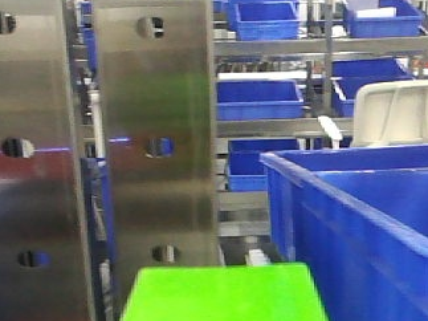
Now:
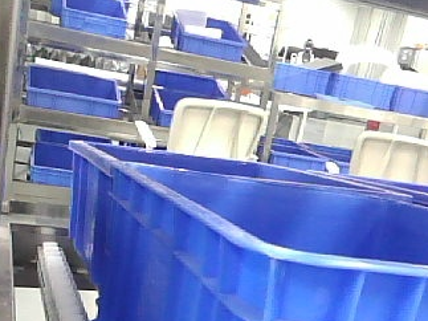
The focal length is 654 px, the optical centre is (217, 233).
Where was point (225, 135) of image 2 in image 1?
[412, 115]
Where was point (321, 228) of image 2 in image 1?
out of view
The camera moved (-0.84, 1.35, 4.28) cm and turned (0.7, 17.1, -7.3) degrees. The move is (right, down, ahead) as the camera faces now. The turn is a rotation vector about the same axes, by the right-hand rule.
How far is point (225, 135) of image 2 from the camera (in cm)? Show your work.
Same point in image 1: (412, 115)
Lens distortion: small
Without the rotation = (412, 115) rotated by (-0.7, -17.1, 7.3) degrees = (224, 141)
Shift in y = 141 - 135 = 6 px, too small to triangulate
Estimated depth ~ 244.4 cm
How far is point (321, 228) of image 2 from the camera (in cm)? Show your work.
Same point in image 1: out of view, so can't triangulate
Estimated depth ~ 69.6 cm
